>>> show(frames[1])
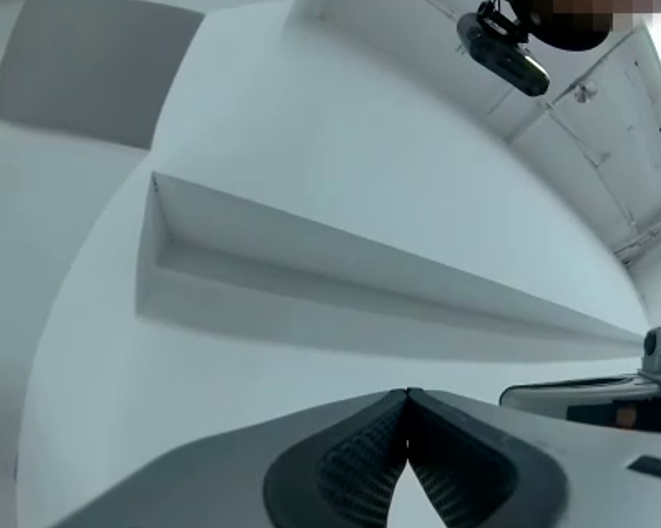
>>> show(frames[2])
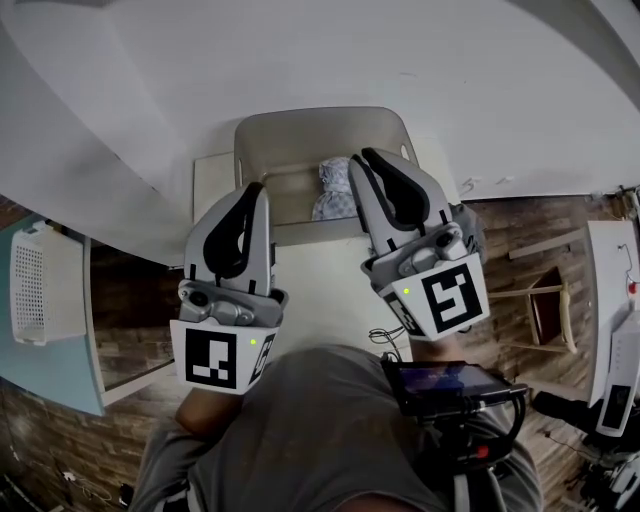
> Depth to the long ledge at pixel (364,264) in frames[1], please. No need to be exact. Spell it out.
Four hundred sixty-five millimetres
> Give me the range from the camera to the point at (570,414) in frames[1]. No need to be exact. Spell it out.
Eighty-three millimetres
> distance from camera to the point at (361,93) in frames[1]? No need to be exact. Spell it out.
Seven hundred twenty-nine millimetres
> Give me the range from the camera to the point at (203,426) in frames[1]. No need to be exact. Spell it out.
Three hundred twenty-four millimetres
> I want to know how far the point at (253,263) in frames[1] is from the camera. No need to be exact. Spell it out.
Four hundred eighty-three millimetres
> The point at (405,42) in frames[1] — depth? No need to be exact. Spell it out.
One thousand two hundred thirty-one millimetres
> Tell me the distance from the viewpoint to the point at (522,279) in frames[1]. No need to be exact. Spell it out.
Five hundred thirty-six millimetres
